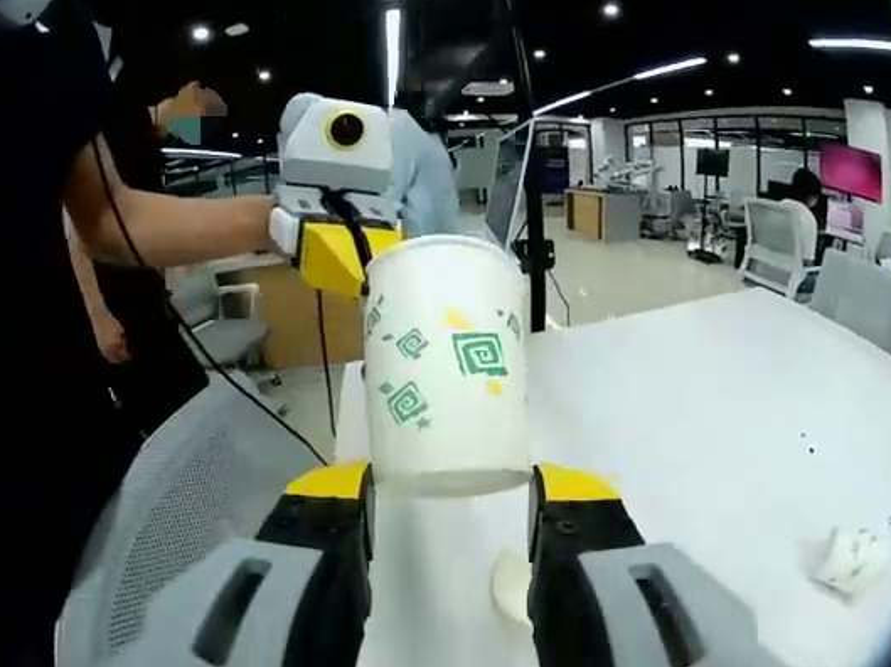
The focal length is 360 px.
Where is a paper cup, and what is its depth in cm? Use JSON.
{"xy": [443, 368], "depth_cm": 10.4}
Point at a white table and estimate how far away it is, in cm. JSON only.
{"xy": [720, 401], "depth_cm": 40.0}
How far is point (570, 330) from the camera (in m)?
0.68
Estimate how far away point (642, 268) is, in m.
3.57
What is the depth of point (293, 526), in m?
0.06
